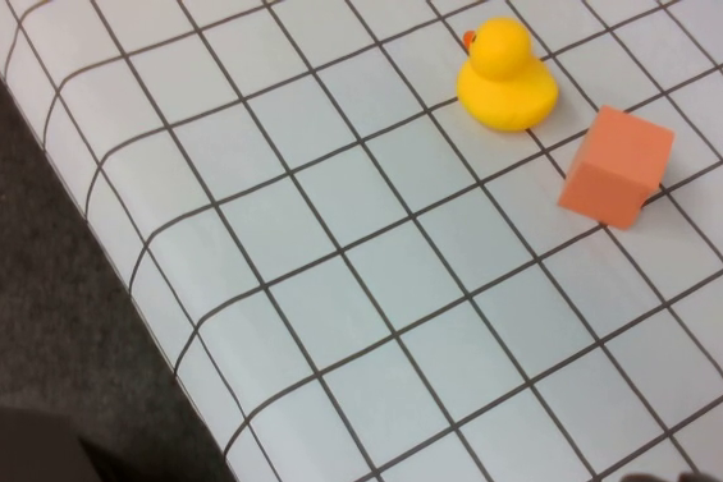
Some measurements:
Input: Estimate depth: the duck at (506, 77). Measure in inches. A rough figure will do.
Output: Approximately 15 in.
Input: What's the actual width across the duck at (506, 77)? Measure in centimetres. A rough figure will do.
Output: Probably around 4 cm.
